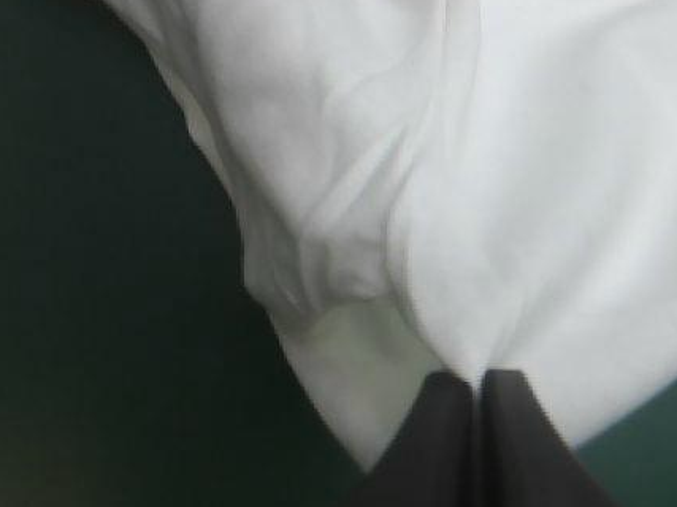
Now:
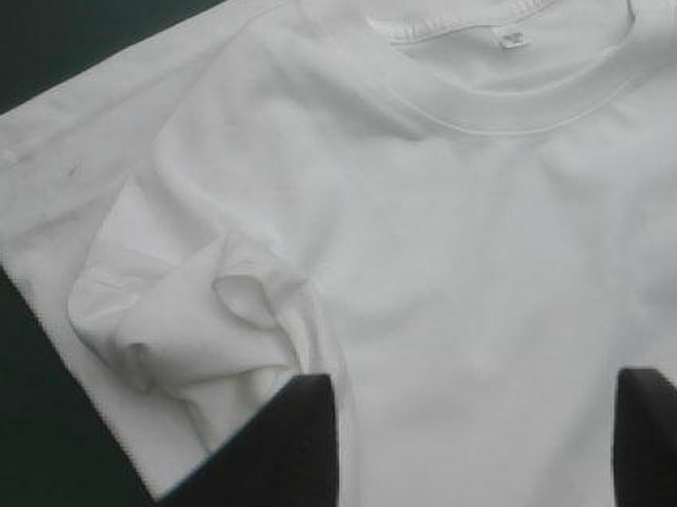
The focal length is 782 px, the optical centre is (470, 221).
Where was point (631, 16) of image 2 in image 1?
out of view
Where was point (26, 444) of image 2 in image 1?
[159, 465]
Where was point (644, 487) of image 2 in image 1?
on the gripper
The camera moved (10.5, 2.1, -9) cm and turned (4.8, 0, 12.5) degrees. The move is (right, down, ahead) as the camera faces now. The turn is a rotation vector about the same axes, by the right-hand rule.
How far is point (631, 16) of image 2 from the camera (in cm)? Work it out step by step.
In image 1: out of view, so can't triangulate
Depth ≈ 40.3 cm
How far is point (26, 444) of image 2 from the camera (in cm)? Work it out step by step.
In image 1: (159, 465)
Lens distortion: small
With the camera's turn undone = (159, 465) rotated by (-4.8, 0, -12.5) degrees = (218, 603)
Shift in x = 218 - 26 = 192 px
Pixels from centre = 218 - 470 = -252 px
Depth = (focal length × move right - pixels from centre × move ahead) / shift = (782 × 10.5 - (-252) × (-9)) / 192 = (8211 - 2268) / 192 = 5943 / 192 = 31.0 cm
